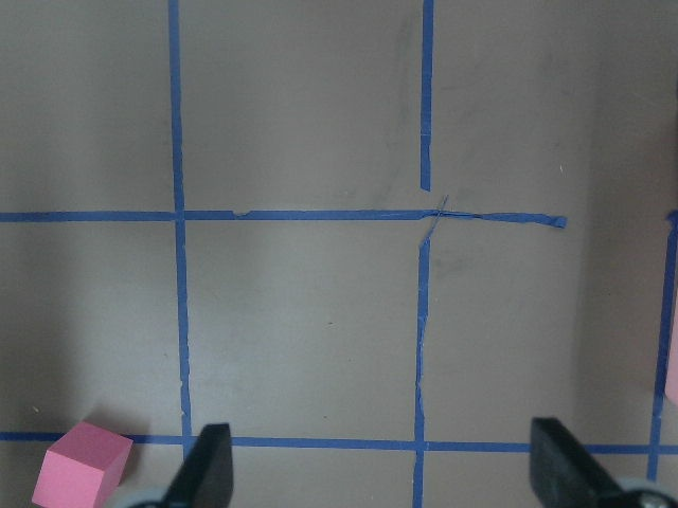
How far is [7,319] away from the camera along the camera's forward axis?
510 mm

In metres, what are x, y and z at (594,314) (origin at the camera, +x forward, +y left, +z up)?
(0.479, -0.248, -0.058)

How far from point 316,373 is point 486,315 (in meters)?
0.180

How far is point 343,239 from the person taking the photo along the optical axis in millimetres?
483

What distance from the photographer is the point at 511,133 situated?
0.465m

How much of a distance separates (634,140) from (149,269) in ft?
1.590

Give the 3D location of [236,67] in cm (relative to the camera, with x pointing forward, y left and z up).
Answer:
(47.1, 9.9, 18.1)

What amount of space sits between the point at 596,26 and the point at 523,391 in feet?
1.157

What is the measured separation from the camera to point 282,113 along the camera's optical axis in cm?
47.3

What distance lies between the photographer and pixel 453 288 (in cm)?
48.3

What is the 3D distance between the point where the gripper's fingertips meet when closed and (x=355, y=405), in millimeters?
354

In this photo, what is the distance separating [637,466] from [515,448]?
12.4 cm

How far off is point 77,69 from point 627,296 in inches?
22.80

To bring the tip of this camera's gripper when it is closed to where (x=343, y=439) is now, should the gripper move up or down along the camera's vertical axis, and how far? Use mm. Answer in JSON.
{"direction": "down", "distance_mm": 132}

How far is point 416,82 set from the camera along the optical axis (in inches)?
18.26

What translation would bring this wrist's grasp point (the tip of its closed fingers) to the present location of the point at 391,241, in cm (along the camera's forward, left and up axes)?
(32.1, -3.8, 7.1)

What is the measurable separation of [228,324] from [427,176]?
0.247 m

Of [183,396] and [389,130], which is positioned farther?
[183,396]

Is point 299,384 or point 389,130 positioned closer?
point 389,130

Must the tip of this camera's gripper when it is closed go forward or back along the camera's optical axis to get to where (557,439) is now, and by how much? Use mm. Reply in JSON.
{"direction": "back", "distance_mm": 31}

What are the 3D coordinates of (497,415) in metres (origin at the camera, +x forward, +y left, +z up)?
(0.495, -0.158, -0.161)

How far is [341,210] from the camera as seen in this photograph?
0.480 metres

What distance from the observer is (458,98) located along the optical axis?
0.464 m

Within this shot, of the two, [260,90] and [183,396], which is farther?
[183,396]

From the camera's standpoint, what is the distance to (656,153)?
1.509ft
